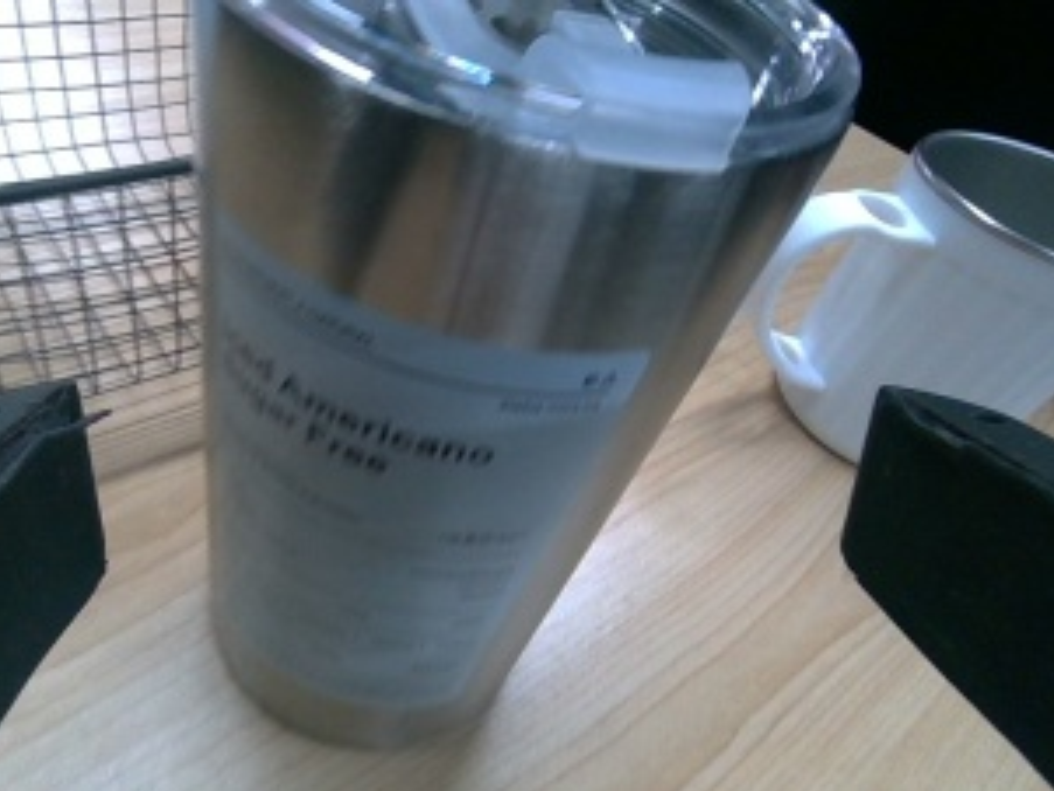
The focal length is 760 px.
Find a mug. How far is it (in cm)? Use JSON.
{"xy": [999, 278], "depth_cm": 22.5}
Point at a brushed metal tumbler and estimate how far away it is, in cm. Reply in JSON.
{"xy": [509, 183], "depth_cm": 7.7}
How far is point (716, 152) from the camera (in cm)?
7.7
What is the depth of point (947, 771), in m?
0.21
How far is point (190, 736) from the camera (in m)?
0.18
